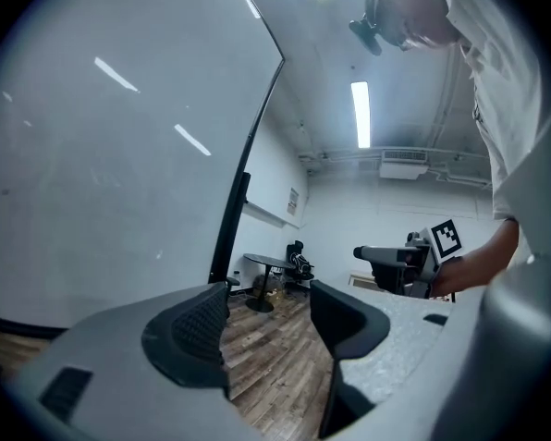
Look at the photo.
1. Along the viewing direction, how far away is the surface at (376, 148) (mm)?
2193
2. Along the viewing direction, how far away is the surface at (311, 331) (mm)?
1575
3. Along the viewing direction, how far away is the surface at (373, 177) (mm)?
3114
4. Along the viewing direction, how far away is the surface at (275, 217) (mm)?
2847
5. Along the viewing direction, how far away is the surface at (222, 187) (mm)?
256
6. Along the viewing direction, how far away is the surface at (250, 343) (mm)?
1150
